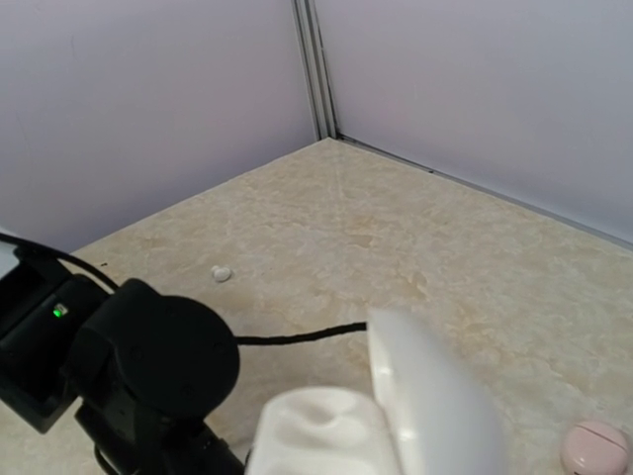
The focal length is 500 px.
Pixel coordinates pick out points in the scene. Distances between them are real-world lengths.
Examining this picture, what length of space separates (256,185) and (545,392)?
22.75 inches

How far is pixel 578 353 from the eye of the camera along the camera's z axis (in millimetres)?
421

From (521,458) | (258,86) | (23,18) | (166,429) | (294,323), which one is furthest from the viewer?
(258,86)

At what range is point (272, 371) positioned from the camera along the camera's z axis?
477mm

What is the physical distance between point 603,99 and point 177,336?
1.749ft

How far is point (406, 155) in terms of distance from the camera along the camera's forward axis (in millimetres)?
866

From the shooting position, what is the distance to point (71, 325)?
265 mm

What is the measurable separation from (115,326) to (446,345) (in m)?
0.339

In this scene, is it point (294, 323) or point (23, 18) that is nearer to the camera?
point (294, 323)

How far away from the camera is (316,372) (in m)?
0.466

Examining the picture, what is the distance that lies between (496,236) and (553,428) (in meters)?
0.283

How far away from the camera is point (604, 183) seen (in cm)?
56.2

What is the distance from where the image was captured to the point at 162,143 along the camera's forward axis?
0.838 m

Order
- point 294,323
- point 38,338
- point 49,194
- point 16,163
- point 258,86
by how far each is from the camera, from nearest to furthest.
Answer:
point 38,338, point 294,323, point 16,163, point 49,194, point 258,86

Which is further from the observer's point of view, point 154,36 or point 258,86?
point 258,86

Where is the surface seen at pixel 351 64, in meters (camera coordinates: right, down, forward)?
(0.073, -0.312, 0.882)

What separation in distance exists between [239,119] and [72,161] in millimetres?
308

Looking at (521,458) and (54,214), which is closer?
(521,458)

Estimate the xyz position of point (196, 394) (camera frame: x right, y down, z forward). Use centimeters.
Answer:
(-4.9, 6.6, 20.5)

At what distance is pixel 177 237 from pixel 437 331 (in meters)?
0.419

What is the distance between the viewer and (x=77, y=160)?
76.2 cm

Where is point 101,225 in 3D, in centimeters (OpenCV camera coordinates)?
(-35.7, -2.2, 82.1)

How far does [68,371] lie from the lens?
0.771 feet
